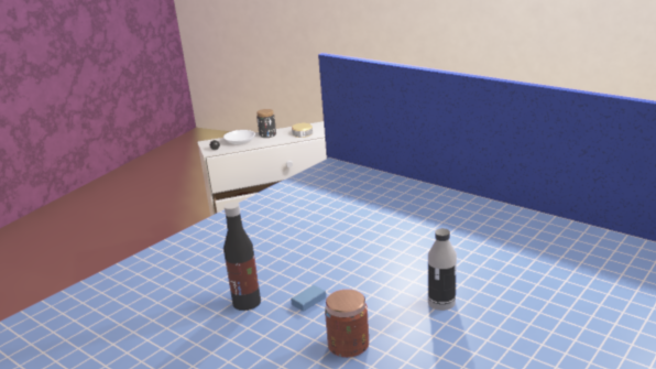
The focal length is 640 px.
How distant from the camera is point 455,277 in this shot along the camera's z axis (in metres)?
1.262

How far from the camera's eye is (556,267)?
1.393m

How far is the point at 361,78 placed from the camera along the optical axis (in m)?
1.879

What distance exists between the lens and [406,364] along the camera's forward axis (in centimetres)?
114.1

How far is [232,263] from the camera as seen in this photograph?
1.292 meters

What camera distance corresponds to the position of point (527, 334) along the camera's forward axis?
1.188m

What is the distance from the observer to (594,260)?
55.32 inches

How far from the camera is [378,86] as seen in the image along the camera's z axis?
6.066 ft

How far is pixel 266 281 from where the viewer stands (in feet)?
4.707
